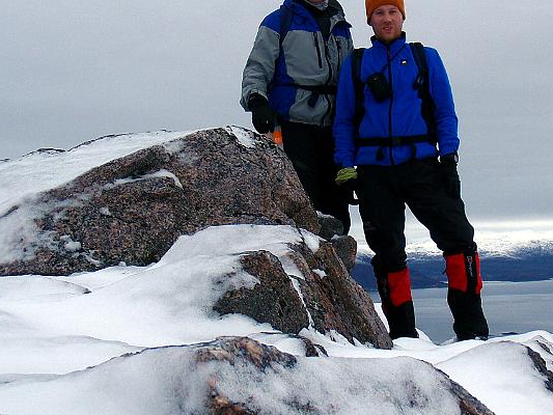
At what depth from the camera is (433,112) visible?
21.2 ft

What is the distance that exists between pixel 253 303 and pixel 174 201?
2.94 m

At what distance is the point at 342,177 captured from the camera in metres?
6.78

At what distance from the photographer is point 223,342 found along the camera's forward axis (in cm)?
251

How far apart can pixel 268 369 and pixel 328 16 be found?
5.18 meters

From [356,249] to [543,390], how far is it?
378 centimetres

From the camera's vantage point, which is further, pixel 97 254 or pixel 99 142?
pixel 99 142

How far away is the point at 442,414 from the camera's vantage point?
268 cm

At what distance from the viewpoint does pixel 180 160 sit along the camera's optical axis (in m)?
7.11

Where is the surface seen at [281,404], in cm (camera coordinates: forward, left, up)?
(238, -2, -69)

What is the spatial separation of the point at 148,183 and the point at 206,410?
480cm

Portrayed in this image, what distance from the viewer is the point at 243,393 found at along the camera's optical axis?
2.31m

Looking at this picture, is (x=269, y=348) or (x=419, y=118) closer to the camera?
(x=269, y=348)

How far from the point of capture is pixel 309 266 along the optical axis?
513 centimetres

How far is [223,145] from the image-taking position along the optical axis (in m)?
7.29

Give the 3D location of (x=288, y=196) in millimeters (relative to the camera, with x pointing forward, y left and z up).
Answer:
(6943, -138, 116)

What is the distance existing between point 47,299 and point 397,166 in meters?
3.40

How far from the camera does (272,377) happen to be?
2.46 meters

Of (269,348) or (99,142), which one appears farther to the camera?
(99,142)

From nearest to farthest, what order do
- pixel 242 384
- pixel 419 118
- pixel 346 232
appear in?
pixel 242 384, pixel 419 118, pixel 346 232

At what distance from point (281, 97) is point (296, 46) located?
55 cm

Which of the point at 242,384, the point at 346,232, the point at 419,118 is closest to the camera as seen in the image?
the point at 242,384

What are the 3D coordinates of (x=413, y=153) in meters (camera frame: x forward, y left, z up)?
(6.36, -1.33, 0.53)
